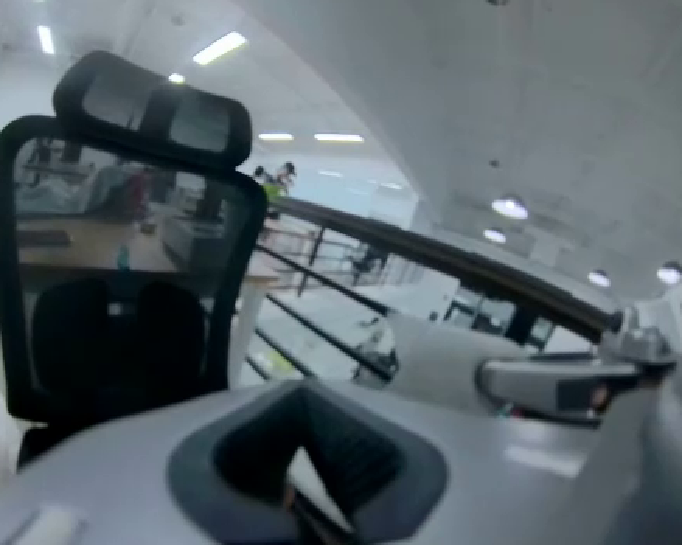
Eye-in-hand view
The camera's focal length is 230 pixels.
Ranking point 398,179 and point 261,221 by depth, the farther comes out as point 398,179.
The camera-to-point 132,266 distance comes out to 1.0 feet.
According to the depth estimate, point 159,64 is 8.3 feet from the camera.
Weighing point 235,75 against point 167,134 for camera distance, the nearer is point 167,134.
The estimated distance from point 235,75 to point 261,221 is 14.8 feet.
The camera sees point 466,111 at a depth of 9.1 feet.
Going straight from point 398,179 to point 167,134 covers 16.2 feet.
